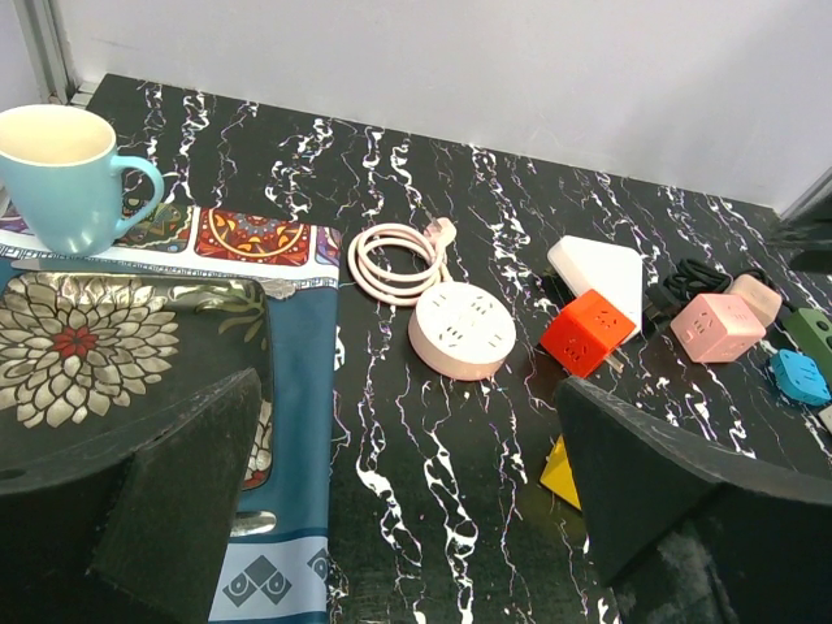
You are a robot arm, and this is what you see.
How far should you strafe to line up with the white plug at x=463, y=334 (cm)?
4.3 to the right
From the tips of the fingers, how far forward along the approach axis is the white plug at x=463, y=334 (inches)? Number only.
8.3
